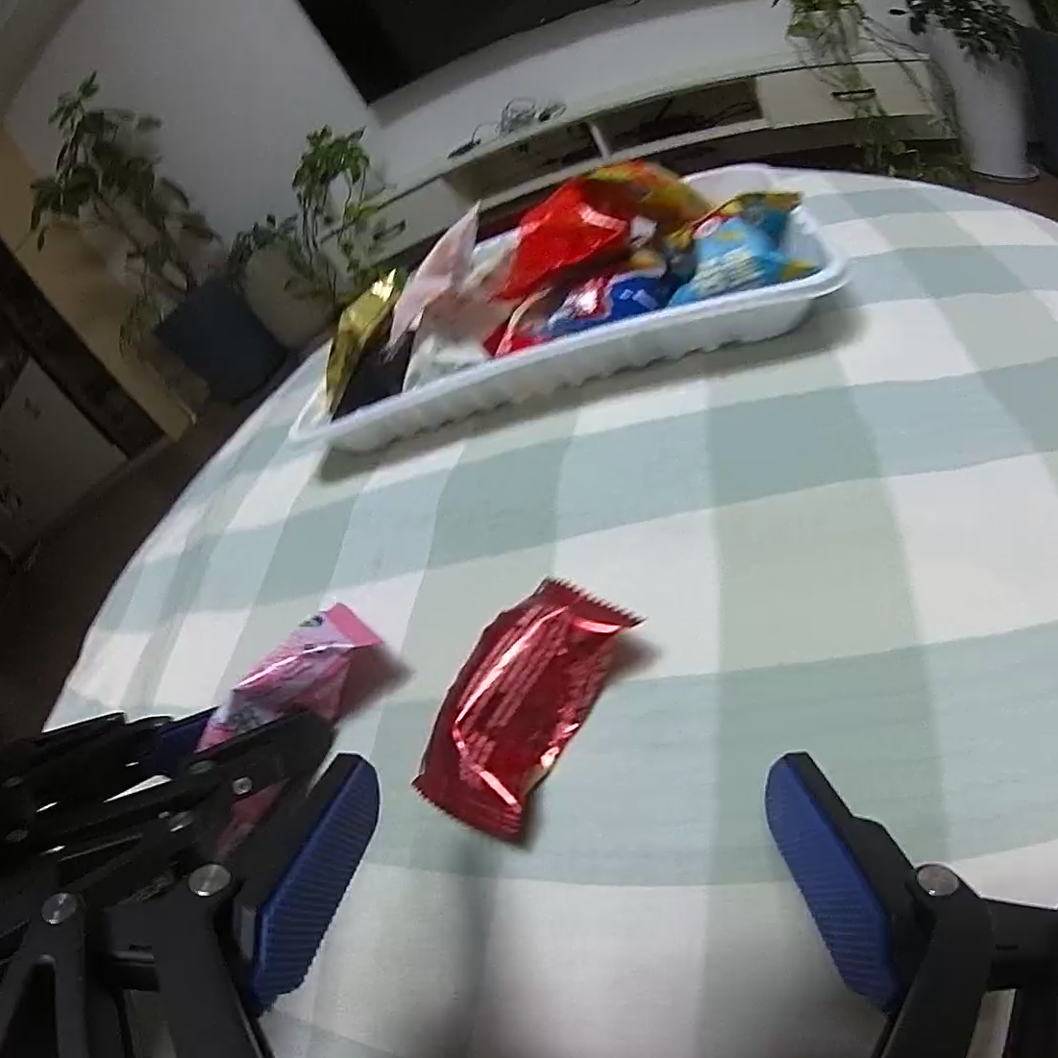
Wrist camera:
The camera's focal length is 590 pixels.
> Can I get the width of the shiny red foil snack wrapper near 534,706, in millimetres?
around 33 millimetres
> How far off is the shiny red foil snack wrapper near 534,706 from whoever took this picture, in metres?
around 0.145 metres
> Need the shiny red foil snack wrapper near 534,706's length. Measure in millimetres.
around 66 millimetres
